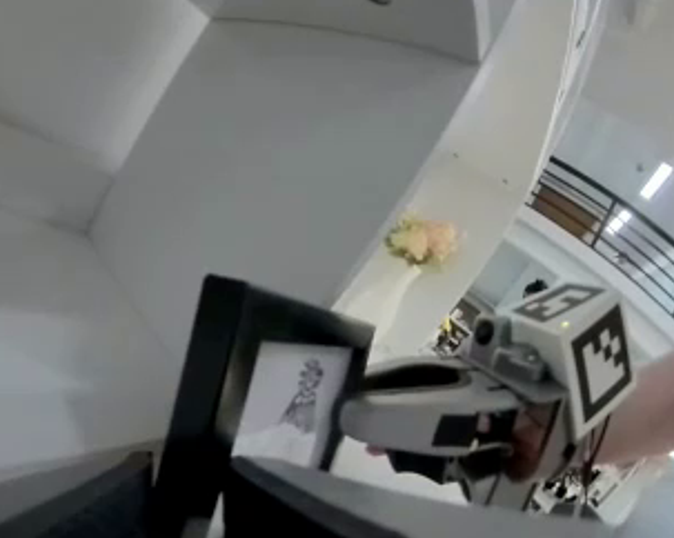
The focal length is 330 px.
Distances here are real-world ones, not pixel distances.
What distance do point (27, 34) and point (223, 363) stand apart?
0.939ft

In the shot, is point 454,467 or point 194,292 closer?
point 194,292

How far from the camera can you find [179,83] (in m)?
0.238

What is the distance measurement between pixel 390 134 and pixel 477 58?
0.191 ft

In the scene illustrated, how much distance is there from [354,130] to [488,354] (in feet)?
0.557

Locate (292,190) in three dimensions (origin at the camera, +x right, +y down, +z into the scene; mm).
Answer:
(-23, -44, 184)

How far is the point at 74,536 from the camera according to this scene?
0.045 meters

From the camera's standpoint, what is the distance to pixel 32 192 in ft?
0.639

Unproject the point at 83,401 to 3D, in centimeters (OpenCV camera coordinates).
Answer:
(-10.8, 6.1, 11.2)

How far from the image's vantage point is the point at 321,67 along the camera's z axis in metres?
0.192

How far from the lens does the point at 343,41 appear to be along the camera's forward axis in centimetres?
19.0

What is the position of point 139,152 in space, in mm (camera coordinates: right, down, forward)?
(-159, -104, 241)

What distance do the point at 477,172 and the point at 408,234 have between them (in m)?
0.286

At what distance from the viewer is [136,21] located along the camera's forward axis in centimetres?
21.5

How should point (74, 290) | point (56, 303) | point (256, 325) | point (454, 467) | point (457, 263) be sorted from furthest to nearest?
1. point (457, 263)
2. point (454, 467)
3. point (74, 290)
4. point (56, 303)
5. point (256, 325)

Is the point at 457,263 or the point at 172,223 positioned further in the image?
the point at 457,263

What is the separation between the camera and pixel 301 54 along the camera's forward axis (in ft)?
0.653

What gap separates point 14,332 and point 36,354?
0.059 feet

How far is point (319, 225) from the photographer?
176mm

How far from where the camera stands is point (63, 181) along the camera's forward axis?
0.702ft

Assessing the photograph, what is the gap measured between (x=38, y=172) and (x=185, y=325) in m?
0.187

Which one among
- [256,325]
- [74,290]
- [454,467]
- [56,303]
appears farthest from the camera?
[454,467]
